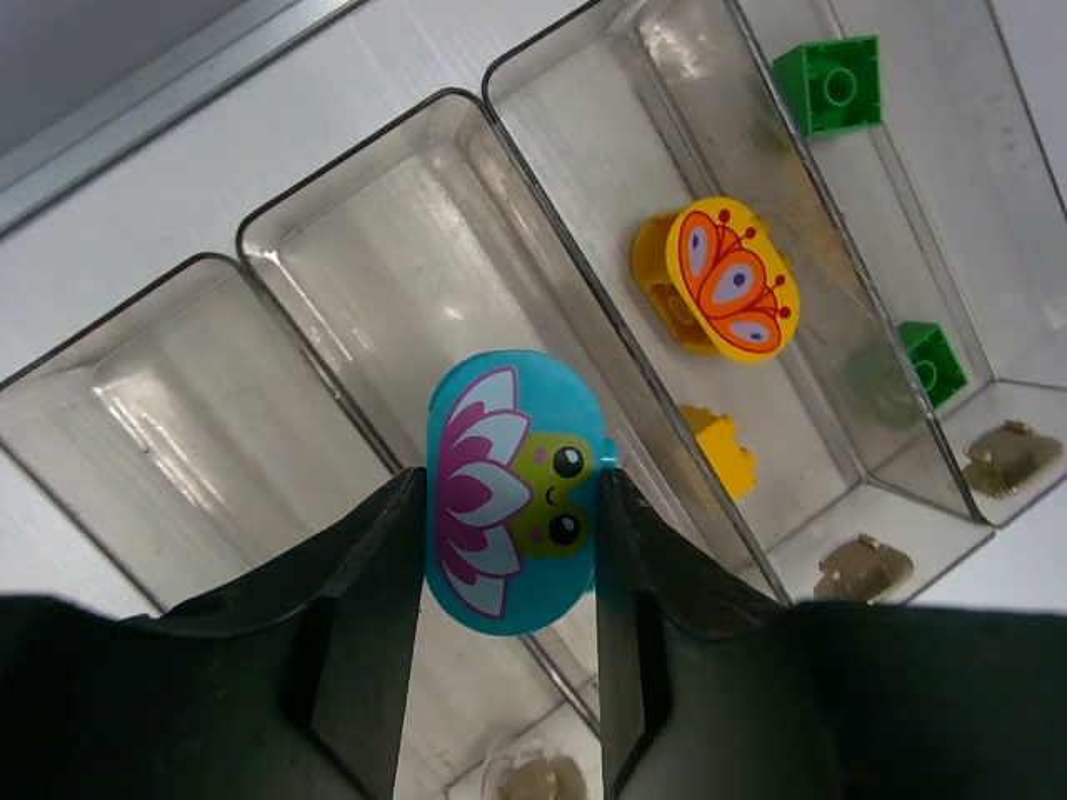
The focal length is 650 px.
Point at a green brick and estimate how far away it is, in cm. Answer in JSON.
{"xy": [827, 79], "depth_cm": 23.5}
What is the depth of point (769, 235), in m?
0.234
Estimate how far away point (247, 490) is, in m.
0.240
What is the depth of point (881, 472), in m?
0.284
